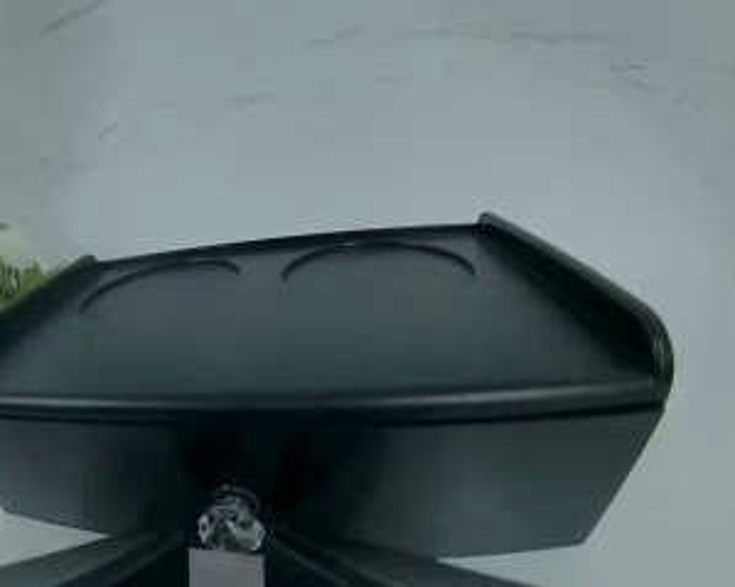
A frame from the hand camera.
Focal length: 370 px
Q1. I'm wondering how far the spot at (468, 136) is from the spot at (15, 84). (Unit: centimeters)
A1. 46 centimeters

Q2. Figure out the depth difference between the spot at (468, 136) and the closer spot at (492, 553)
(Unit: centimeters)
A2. 20 centimeters

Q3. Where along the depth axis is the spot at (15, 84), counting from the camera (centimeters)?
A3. 26 centimeters

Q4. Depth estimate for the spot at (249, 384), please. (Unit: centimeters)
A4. 9 centimeters

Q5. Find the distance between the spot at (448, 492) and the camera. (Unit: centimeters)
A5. 9 centimeters

